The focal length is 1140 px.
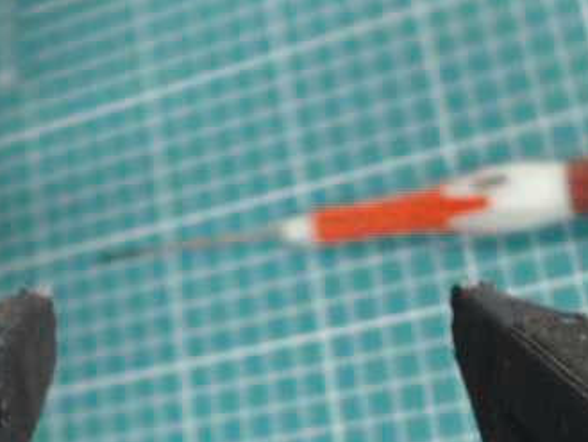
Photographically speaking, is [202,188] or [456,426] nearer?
[456,426]

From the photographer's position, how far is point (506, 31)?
0.367m

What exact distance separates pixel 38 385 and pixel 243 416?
218 mm

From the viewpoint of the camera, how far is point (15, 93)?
0.434 meters

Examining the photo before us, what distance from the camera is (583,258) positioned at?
1.106 ft

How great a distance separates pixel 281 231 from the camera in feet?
1.228

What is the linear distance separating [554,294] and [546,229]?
0.020m

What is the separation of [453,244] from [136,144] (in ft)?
0.405

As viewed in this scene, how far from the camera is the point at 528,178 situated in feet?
1.127

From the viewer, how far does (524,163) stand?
347mm

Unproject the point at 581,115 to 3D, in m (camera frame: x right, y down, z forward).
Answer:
(0.088, -0.032, 0.350)

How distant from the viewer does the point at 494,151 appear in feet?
1.171

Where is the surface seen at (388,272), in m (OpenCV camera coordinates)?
(0.030, 0.016, 0.358)

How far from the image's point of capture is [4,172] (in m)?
0.425

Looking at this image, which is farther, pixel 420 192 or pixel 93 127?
pixel 93 127

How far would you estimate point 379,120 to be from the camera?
0.374 meters

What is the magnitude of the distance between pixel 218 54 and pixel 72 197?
0.242ft

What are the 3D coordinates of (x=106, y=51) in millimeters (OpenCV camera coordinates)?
(-70, -63, 424)

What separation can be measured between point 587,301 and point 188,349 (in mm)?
130

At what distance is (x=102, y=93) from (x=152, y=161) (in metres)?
0.037
